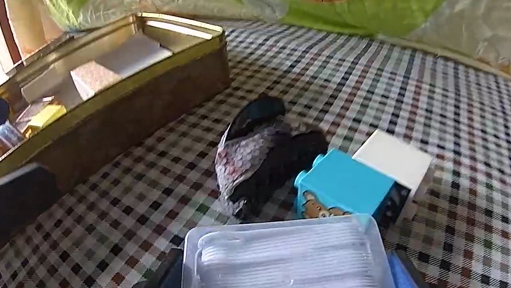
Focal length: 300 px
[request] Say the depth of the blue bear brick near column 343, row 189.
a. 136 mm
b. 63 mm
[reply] a
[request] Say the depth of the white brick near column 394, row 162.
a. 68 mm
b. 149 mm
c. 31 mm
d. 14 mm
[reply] b
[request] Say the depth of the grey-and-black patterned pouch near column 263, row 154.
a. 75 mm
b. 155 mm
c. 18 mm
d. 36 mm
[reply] b
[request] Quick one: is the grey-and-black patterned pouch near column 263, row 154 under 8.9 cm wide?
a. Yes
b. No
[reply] a
